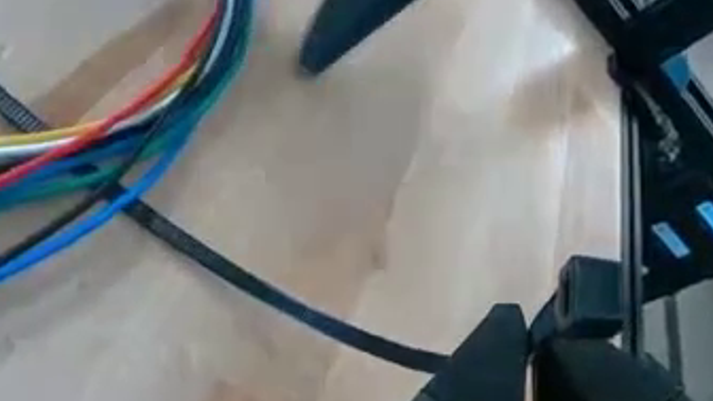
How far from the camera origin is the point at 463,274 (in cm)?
25.7

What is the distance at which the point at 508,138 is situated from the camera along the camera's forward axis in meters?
0.327

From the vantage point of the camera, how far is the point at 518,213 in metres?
0.302

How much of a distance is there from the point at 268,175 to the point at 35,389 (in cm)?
9.0

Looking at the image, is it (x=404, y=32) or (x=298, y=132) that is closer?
(x=298, y=132)

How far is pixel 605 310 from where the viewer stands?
93mm

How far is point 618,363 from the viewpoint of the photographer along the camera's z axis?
7.8cm

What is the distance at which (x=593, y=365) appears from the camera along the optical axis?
77 mm

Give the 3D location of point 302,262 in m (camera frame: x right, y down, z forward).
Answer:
(-0.015, 0.018, 0.209)

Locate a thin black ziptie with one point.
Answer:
(251, 285)

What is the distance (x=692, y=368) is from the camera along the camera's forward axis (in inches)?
82.03

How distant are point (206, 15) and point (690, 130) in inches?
17.11

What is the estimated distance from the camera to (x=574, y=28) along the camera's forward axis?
1.530 feet

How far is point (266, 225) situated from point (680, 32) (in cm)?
40.1

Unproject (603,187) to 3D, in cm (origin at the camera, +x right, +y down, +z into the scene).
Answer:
(14.2, -0.7, 38.0)

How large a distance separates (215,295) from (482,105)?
186 millimetres

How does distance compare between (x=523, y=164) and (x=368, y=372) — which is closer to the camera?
(x=368, y=372)

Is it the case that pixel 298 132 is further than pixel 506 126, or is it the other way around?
pixel 506 126
